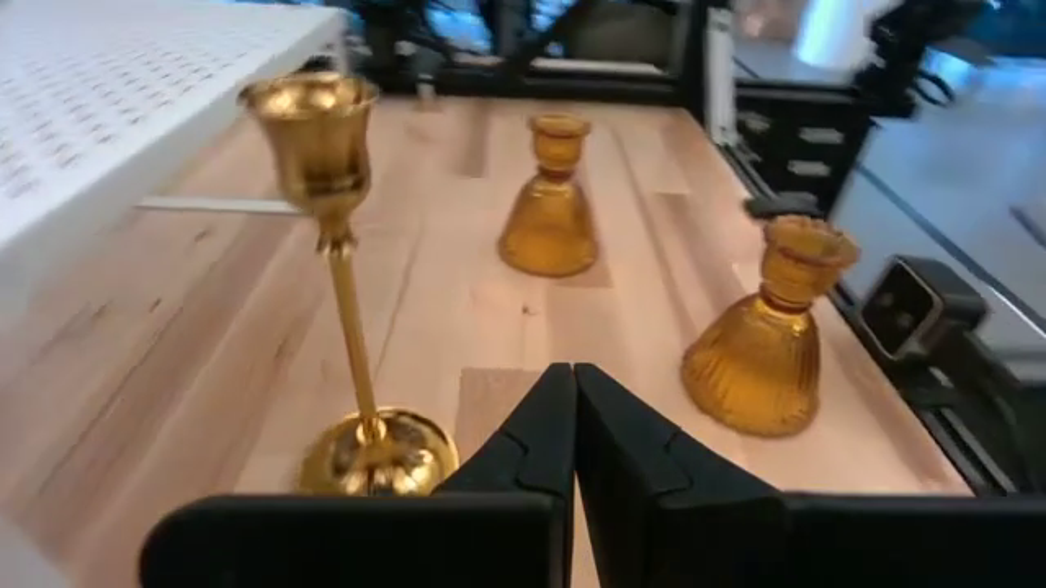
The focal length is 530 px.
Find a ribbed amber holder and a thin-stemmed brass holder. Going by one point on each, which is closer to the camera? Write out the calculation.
Ribbed amber holder: at (754, 358), depth ≈ 26.7 cm
Thin-stemmed brass holder: at (383, 454), depth ≈ 23.4 cm
Comparison: 23.4 < 26.7
Closer: thin-stemmed brass holder
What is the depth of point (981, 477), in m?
0.253
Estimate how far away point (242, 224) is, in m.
0.413
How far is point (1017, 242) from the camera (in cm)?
242.4
